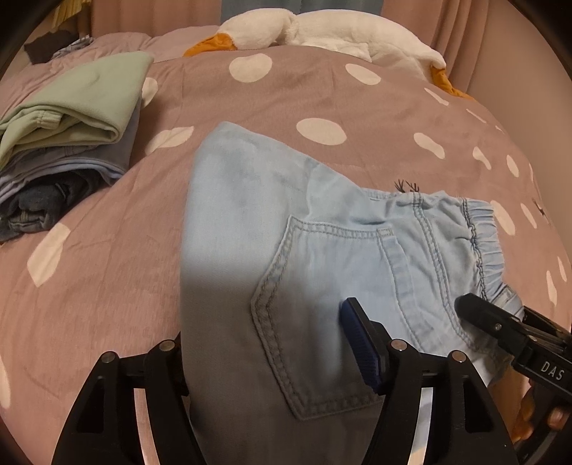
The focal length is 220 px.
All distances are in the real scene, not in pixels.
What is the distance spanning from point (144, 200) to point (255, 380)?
152 mm

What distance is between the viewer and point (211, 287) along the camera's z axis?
0.09m

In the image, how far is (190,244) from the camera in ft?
0.30

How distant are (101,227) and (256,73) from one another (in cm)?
26.7

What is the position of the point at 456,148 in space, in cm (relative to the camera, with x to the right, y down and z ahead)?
(29.0, -16.1, 26.2)

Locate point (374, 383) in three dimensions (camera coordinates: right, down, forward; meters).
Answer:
(0.032, 0.050, 0.063)

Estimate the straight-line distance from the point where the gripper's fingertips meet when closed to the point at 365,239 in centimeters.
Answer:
6.3

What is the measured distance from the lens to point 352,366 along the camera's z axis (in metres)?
0.09

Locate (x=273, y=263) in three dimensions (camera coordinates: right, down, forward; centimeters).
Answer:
(-0.5, 0.9, 9.8)

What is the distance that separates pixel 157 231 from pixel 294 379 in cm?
12.6

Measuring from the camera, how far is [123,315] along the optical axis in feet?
0.33

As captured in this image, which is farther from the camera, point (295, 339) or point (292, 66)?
point (292, 66)

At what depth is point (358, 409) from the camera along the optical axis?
0.08 m

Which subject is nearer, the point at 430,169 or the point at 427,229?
the point at 427,229

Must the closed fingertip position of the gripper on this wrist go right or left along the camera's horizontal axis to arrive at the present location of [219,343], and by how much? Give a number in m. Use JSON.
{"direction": "left", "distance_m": 0.025}

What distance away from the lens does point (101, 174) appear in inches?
5.69

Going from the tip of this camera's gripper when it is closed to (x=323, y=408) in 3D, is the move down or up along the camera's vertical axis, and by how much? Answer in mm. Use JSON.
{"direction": "down", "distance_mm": 39}

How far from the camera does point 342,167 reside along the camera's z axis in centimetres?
19.2

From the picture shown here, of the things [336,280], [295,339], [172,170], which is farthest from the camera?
[172,170]

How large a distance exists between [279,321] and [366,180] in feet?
0.51

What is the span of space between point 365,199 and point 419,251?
5.4cm

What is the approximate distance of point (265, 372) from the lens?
0.08 meters

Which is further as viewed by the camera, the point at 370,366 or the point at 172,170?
the point at 172,170

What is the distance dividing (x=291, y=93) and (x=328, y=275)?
0.837 feet

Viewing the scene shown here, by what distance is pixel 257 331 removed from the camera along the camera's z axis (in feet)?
0.28

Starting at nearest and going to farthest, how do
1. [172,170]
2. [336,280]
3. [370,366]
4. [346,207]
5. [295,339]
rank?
[370,366]
[295,339]
[336,280]
[346,207]
[172,170]

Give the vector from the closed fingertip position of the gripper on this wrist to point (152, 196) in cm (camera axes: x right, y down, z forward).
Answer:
(-10.5, -7.2, 1.9)
